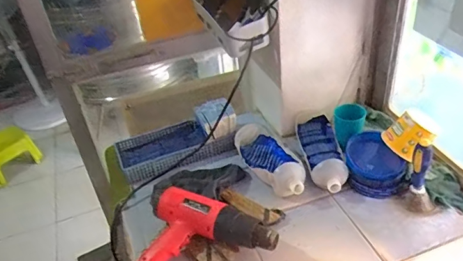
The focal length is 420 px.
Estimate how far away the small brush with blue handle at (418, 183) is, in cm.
82.9
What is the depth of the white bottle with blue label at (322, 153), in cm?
98.1
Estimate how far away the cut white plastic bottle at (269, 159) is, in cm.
97.1
